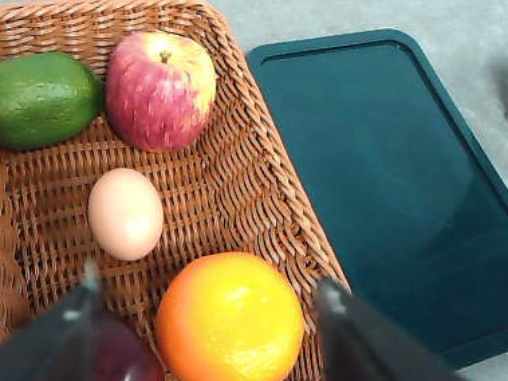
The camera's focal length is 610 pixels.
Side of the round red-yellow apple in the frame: left.
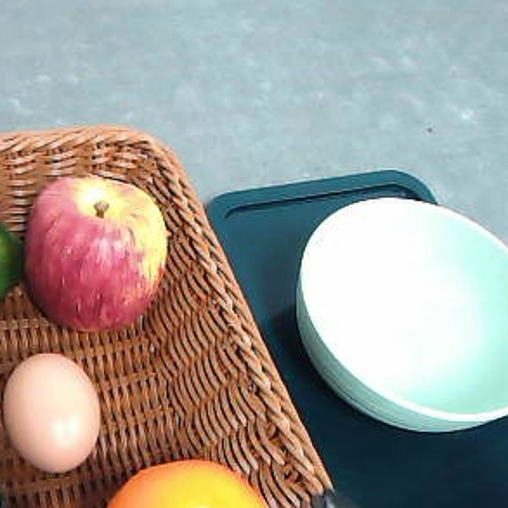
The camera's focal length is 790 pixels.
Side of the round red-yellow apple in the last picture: left.
